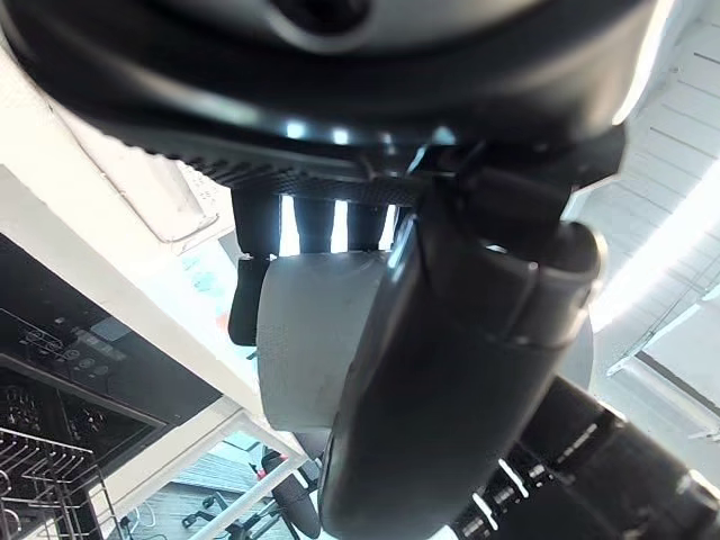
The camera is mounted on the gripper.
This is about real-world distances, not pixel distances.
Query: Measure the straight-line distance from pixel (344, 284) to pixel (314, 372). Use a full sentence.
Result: The 3D distance between pixel (344, 284) and pixel (314, 372) comes to 2.9 centimeters.
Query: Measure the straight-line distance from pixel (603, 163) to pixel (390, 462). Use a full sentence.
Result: The 3D distance between pixel (603, 163) and pixel (390, 462) comes to 6.5 centimeters.
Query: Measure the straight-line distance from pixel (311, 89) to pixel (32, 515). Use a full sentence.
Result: The 3D distance between pixel (311, 89) and pixel (32, 515) comes to 82.1 centimeters.
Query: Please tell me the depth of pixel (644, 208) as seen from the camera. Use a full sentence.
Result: Pixel (644, 208) lies at roughly 189.4 centimeters from the camera.
